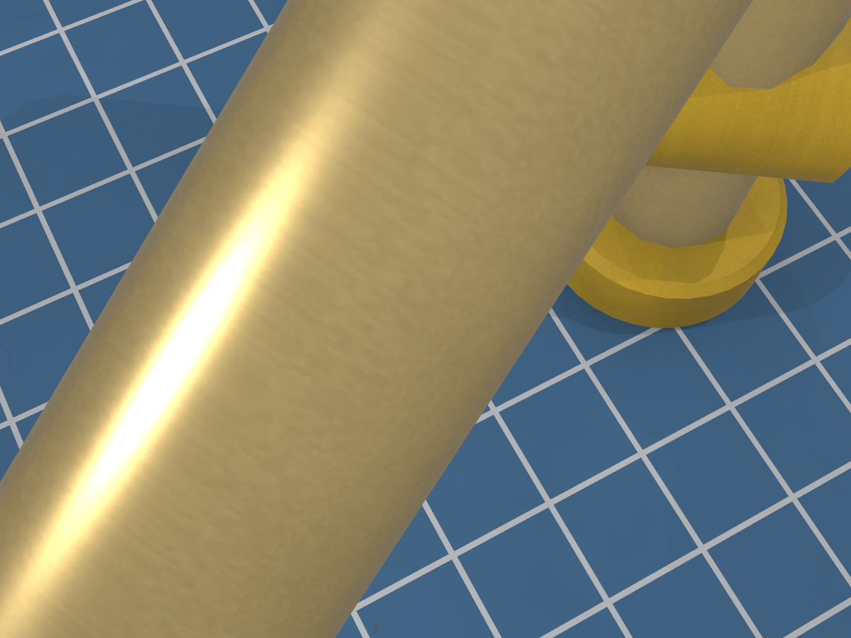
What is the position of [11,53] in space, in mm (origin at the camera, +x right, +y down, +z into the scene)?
(-181, -116, 483)

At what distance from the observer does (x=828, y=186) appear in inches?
18.37

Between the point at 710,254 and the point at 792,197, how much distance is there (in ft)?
0.25

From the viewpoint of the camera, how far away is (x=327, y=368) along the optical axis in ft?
0.44

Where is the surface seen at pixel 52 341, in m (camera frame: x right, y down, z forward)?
(-0.144, 0.009, 0.429)

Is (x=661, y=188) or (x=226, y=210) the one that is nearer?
(x=226, y=210)

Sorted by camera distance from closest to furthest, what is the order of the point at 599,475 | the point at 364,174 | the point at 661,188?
the point at 364,174 → the point at 661,188 → the point at 599,475

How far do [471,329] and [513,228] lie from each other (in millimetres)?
14

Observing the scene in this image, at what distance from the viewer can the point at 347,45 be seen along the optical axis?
0.13 metres

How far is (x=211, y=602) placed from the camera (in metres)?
0.14

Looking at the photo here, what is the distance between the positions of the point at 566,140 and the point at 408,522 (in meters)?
0.06

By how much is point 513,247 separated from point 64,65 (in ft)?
1.30

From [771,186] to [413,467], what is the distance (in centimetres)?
31.8

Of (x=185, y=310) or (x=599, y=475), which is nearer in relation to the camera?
(x=185, y=310)

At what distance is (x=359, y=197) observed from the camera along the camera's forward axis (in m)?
0.13

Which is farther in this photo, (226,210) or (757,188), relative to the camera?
(757,188)

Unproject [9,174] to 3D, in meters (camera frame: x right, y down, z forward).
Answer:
(-0.172, -0.060, 0.458)

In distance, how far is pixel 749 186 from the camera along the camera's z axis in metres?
0.39

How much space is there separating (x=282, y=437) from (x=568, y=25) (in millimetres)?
60

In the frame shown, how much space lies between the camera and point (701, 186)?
14.67 inches

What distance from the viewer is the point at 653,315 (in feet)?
1.39

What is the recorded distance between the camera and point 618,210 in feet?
1.35

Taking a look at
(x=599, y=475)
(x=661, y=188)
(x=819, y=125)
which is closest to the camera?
(x=819, y=125)
